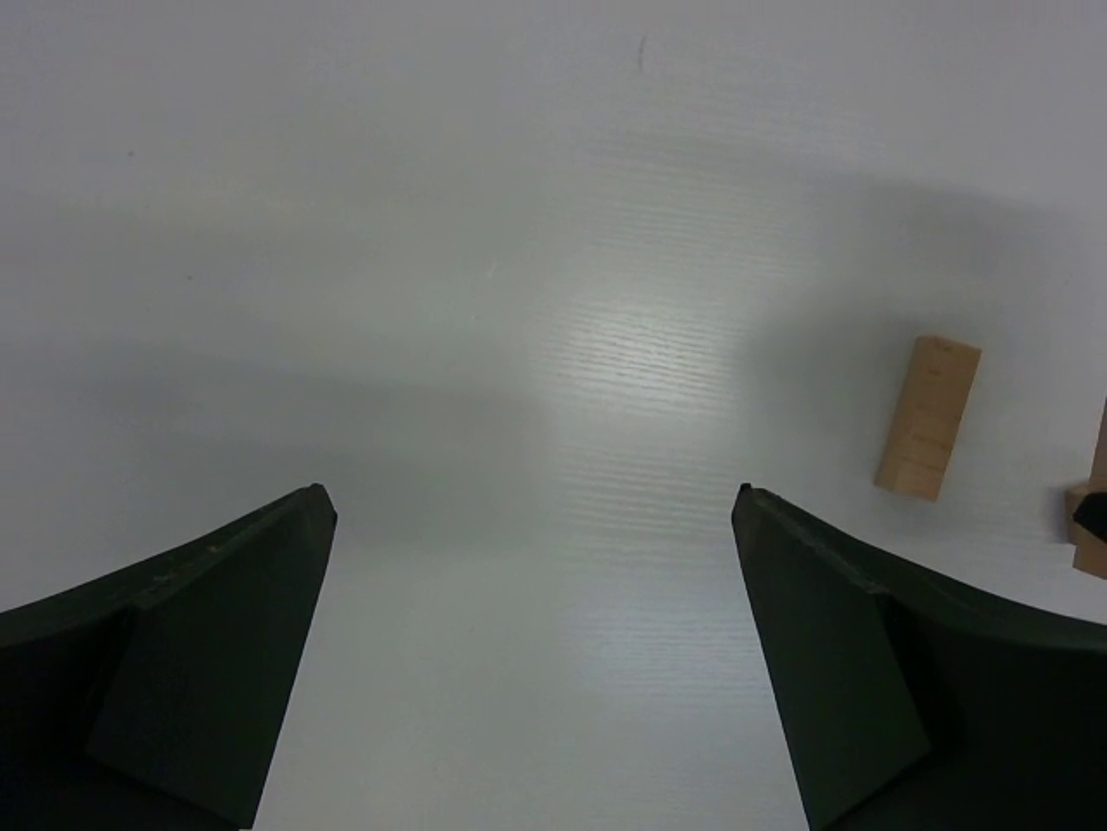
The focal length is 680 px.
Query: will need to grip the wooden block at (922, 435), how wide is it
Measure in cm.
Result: 2.9
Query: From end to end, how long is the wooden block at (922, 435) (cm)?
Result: 7.3
